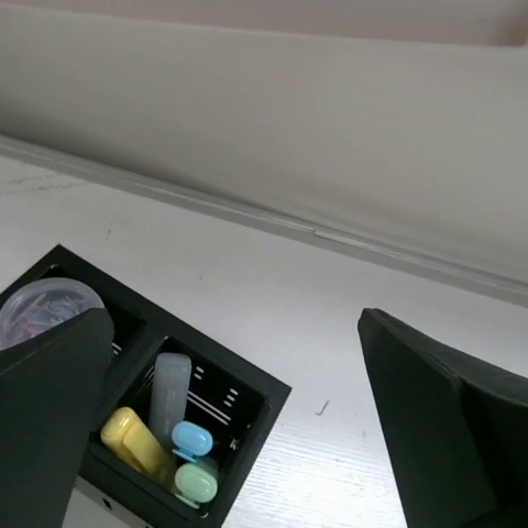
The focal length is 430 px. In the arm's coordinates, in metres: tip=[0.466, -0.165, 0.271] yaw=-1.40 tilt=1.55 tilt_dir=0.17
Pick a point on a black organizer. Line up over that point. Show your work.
Black organizer: at (237, 400)
Where the gripper would land: (194, 426)
Error right in the picture ~ 0.028 m
Error up in the picture ~ 0.026 m
Picture right, in the arm's axes = (cos(yaw), sin(yaw)) = (cos(-1.40), sin(-1.40)) = (0.170, -0.985)
Picture up, in the arm's axes = (-sin(yaw), cos(yaw)) = (0.985, 0.170)
Move = error right * picture right + error up * picture up = 0.028 * (0.170, -0.985) + 0.026 * (0.985, 0.170) = (0.030, -0.023) m
Goal = tip + move = (0.466, -0.165) + (0.030, -0.023) = (0.496, -0.188) m
Length of the move = sqrt(0.030**2 + (-0.023)**2) = 0.038 m
Lined up to begin with (within 0.02 m)? 0.038 >= 0.02, so no
